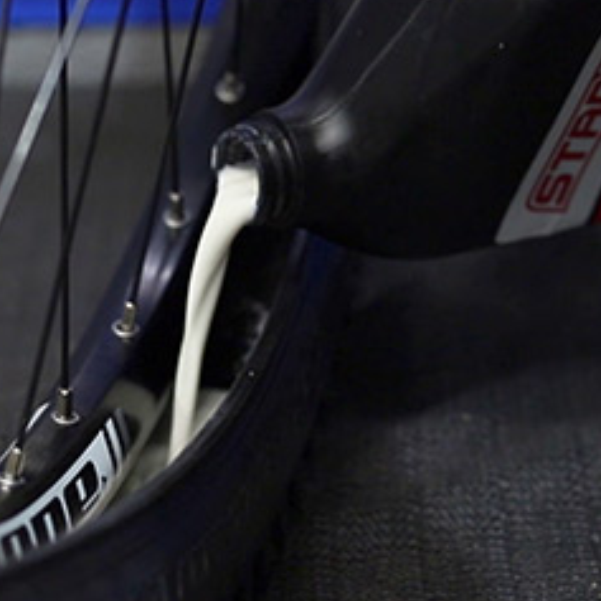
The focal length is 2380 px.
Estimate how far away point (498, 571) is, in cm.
67.0
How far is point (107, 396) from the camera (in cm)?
62.7
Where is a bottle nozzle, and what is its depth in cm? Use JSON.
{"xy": [267, 166], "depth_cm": 60.9}
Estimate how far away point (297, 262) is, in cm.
67.9
